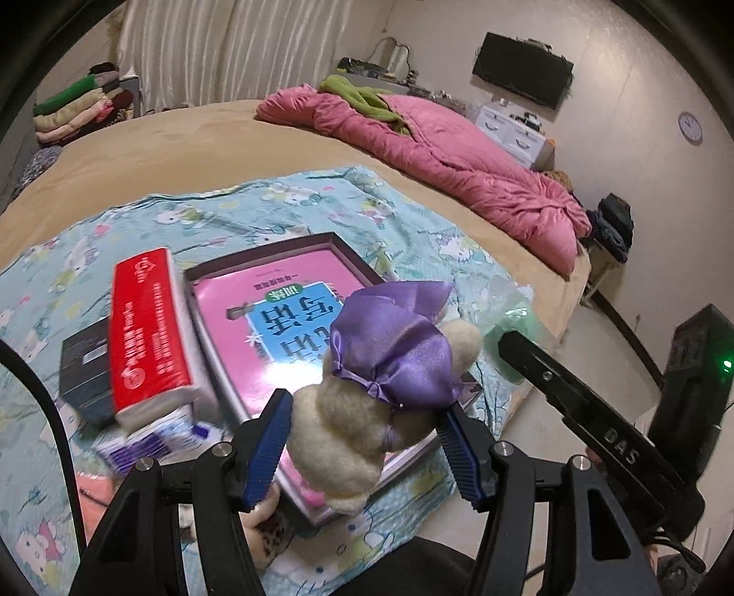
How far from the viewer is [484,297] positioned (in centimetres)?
42.7

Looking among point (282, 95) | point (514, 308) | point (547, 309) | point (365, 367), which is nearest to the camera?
point (365, 367)

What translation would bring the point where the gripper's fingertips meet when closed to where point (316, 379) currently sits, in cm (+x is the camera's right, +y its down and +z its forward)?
(-4.7, 2.3, 14.2)

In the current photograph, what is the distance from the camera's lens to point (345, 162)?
0.686 meters

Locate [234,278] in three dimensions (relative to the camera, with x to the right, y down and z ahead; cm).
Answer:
(-16.1, -5.2, 32.0)

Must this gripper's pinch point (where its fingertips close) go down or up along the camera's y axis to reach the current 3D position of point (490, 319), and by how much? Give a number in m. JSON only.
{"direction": "up", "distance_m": 0.035}

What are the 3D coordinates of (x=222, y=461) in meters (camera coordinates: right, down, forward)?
(-0.041, 0.041, 0.066)

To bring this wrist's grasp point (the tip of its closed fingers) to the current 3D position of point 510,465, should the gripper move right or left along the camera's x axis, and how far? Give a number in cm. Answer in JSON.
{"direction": "right", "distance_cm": 4.2}

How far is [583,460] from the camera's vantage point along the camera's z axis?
0.191 feet

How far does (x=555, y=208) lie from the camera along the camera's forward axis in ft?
2.074

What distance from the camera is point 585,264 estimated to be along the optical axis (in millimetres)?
793

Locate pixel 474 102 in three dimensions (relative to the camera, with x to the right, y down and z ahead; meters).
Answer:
(0.927, -1.841, 1.716)

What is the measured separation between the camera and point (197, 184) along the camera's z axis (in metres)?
0.464

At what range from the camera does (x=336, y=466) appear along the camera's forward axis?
9.7 cm

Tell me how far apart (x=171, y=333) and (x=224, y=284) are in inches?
5.77

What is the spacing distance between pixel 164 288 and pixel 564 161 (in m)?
2.352

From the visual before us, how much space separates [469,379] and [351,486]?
0.227m

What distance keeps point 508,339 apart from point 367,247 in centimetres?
31.8

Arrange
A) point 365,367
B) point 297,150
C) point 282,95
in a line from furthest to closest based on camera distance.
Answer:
point 282,95, point 297,150, point 365,367

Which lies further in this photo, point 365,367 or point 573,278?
point 573,278

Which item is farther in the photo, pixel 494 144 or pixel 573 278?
pixel 494 144

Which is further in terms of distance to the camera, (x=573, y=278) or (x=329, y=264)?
(x=573, y=278)

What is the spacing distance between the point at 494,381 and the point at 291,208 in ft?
1.421

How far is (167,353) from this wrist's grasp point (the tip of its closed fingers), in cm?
14.5

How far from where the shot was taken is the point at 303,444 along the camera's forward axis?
0.332 feet

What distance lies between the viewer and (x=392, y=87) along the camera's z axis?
77.08 inches

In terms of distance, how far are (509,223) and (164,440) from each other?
0.781 m
